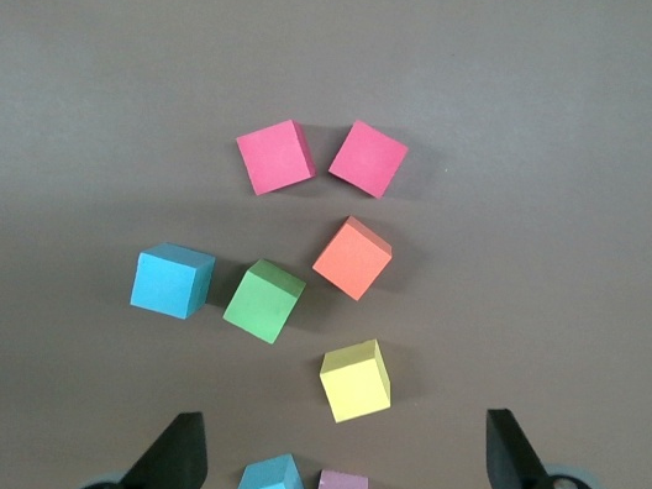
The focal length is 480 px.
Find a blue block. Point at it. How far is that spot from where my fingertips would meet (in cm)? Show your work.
Where the fingertips would meet: at (346, 416), depth ≈ 16.4 cm
Blue block: at (173, 274), depth ≈ 49.5 cm
Forward = object depth - fingertip depth = 49.5 - 16.4 = 33.1 cm
Right of the fingertips ≈ -20.2 cm
Down from the fingertips ≈ -2.6 cm
Total distance = √(forward² + right² + down²) = √(33.1² + (-20.2)² + (-2.6)²) = 38.9 cm
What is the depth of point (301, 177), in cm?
47.8
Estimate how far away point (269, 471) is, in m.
0.571
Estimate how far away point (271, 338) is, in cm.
50.5
